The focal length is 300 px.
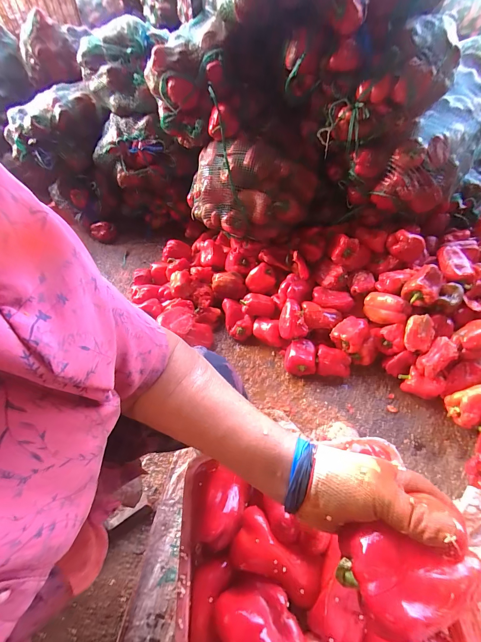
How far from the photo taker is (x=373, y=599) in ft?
0.733

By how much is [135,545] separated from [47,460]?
60.9cm

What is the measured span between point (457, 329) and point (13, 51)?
2132mm

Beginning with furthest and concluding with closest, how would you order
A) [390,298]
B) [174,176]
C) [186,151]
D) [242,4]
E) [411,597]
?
[174,176], [186,151], [390,298], [242,4], [411,597]

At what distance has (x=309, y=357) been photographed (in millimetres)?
862

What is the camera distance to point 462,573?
0.224m

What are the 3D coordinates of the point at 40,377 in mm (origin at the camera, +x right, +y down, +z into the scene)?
(-108, 30, 160)

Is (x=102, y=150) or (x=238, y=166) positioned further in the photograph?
(x=102, y=150)

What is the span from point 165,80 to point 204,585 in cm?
113.5

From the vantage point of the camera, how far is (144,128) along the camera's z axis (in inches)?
41.86

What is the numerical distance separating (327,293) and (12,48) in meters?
1.791

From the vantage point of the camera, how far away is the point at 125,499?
483mm

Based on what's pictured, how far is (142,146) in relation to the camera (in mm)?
1094

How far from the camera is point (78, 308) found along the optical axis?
17.7cm

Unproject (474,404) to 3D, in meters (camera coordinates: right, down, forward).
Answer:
(0.552, 0.198, 0.703)

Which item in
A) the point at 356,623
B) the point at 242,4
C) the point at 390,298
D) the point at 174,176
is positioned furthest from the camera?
the point at 174,176

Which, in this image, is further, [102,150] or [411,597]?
[102,150]

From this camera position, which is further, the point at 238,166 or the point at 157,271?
the point at 157,271

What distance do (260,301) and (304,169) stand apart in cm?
45.1

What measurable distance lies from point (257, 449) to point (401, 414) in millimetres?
685

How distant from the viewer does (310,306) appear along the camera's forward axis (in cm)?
90.5

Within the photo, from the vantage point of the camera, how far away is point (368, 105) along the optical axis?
80.9 cm

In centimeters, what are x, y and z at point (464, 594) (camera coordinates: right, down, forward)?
(16.3, 19.8, 21.6)
